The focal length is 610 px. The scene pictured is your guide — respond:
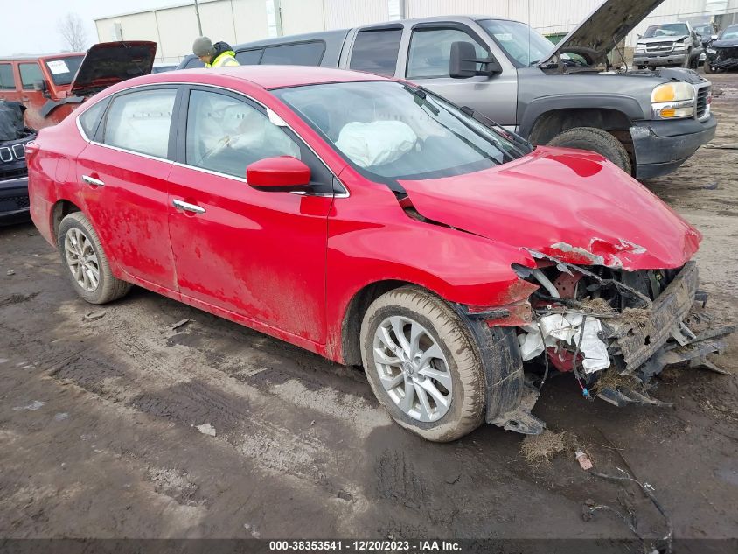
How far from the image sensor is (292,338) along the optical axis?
3.38 metres

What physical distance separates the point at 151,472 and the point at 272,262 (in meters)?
1.19

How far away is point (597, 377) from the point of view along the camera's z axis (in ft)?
9.12

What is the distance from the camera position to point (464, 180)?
121 inches

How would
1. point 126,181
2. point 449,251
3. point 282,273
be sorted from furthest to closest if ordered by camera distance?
point 126,181
point 282,273
point 449,251

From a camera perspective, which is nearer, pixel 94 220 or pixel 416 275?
pixel 416 275

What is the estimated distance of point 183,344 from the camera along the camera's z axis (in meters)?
4.09

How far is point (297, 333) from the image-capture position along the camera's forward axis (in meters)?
3.33

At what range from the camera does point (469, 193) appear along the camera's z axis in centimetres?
288

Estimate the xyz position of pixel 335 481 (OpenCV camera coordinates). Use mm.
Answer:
(-149, 907, 2692)

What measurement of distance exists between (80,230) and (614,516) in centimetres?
403

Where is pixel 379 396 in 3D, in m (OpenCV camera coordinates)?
(0.06, 0.61, 3.10)

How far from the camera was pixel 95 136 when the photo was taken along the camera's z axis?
4.34 m

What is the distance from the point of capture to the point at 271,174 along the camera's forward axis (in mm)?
2922

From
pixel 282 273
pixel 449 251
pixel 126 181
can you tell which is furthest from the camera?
pixel 126 181

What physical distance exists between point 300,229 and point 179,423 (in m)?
1.20

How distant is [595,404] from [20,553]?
2.68 meters

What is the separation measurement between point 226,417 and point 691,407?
2.38 metres

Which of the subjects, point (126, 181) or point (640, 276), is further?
point (126, 181)

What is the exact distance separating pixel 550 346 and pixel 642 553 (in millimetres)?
885

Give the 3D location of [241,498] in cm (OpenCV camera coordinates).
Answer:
(-55, 95, 262)

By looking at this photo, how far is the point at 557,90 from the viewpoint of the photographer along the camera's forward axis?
19.7 ft

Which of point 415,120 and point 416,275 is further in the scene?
point 415,120
